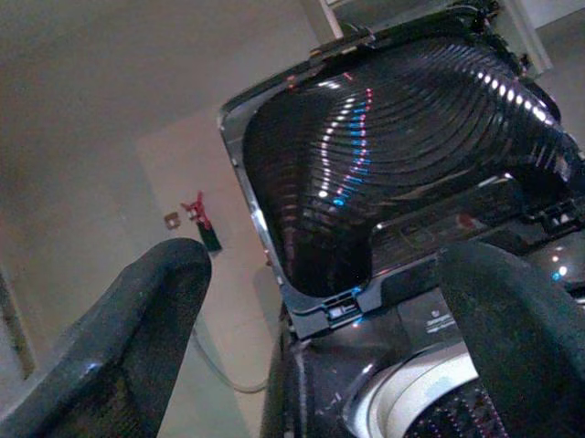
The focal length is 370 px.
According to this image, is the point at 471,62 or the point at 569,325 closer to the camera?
the point at 569,325

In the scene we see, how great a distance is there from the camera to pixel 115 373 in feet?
0.198

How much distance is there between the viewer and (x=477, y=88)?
0.540m

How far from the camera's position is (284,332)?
0.556 metres

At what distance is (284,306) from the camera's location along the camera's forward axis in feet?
1.875

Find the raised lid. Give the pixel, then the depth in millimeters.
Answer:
(393, 172), 536 millimeters

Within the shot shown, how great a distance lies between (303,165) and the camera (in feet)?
1.834

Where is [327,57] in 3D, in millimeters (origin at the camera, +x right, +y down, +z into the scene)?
(56, -275, 617)

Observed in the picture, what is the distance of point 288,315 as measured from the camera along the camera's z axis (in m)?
0.571

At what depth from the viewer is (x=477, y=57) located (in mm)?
569

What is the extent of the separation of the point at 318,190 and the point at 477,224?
0.813ft

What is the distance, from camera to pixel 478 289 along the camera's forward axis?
0.083m

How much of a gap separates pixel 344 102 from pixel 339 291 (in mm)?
291

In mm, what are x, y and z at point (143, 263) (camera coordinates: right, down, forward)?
(-32, 9, 80)

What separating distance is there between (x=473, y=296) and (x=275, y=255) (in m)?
0.482

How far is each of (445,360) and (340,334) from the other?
193mm

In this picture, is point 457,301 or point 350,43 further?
point 350,43

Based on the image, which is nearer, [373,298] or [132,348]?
[132,348]
